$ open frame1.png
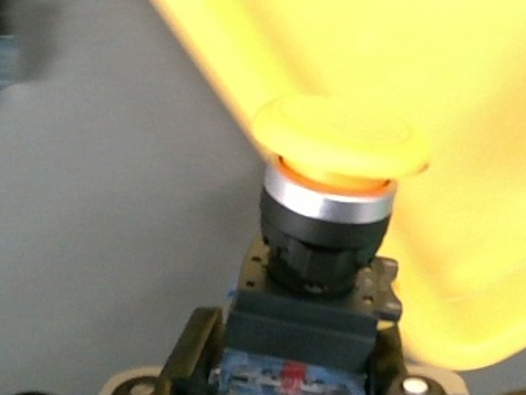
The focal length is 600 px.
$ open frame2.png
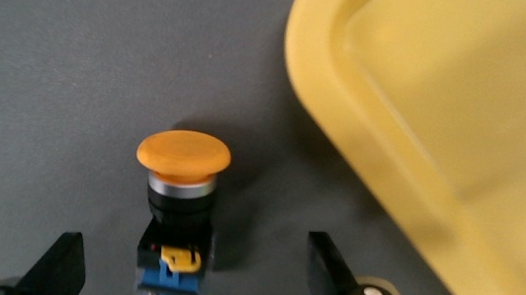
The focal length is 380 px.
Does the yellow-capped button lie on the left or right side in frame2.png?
Left.
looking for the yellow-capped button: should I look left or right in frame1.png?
Right.
